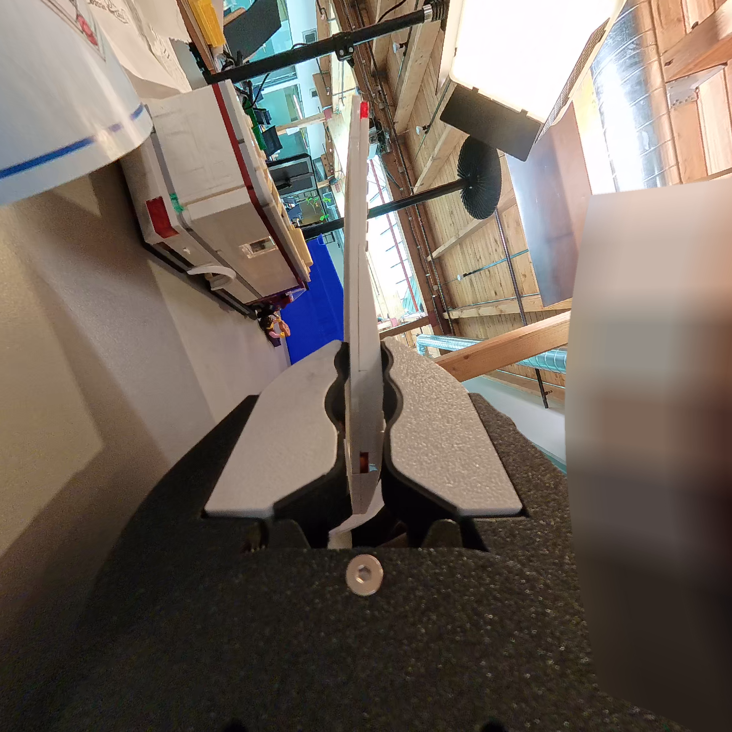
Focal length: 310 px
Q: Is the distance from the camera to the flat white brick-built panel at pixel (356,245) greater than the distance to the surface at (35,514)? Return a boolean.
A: True
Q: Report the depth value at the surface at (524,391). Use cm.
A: Roughly 428.2 centimeters.
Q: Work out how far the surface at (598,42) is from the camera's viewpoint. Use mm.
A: Roughly 519 millimeters.
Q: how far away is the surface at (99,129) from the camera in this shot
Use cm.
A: Roughly 7.4 centimeters.
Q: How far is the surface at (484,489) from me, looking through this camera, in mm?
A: Roughly 67 millimeters.
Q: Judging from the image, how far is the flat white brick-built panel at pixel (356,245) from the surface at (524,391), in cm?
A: Roughly 473.6 centimeters.
